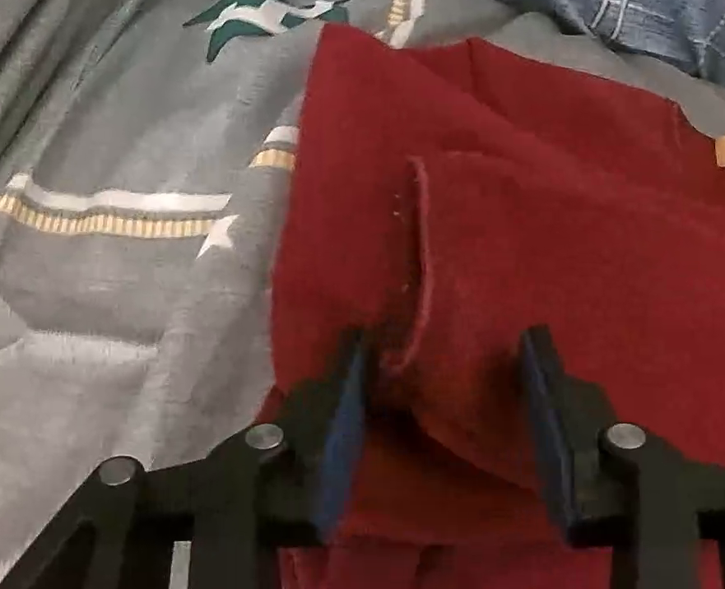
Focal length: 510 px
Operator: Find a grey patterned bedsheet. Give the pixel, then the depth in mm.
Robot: 82,330, 147 millimetres
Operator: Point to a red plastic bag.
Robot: The camera can't see the red plastic bag from here.
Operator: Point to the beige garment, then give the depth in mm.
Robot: This image doesn't seem to have a beige garment in it.
